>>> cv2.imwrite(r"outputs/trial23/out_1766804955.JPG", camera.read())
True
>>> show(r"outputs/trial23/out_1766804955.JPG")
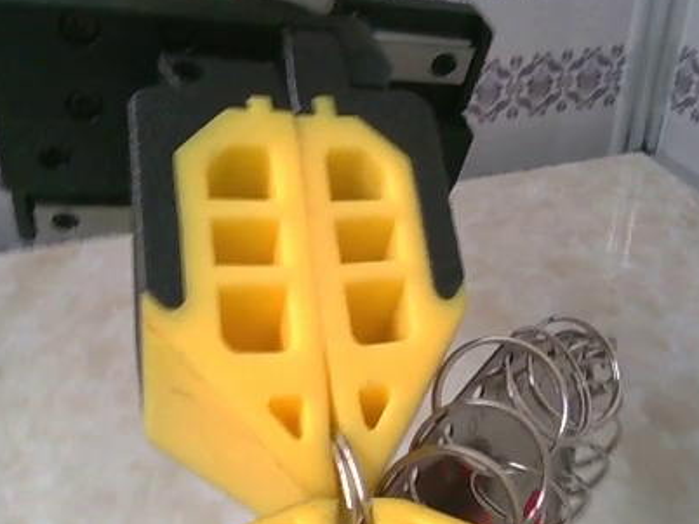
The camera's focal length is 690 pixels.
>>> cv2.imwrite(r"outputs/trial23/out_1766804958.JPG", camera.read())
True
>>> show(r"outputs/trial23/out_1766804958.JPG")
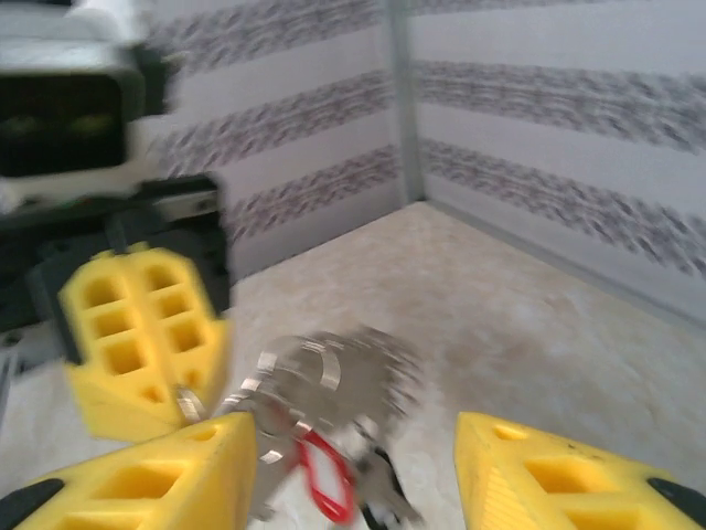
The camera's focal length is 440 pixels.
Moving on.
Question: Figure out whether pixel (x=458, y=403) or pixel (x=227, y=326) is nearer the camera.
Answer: Looks like pixel (x=227, y=326).

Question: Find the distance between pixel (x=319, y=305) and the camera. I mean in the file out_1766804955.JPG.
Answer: Roughly 0.102 m.

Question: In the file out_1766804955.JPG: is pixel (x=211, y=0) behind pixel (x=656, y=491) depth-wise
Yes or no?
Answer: no

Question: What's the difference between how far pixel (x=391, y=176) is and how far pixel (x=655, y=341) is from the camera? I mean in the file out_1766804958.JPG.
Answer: Looks like 0.398 m.

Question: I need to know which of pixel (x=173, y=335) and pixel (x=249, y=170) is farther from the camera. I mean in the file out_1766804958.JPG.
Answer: I think pixel (x=249, y=170).

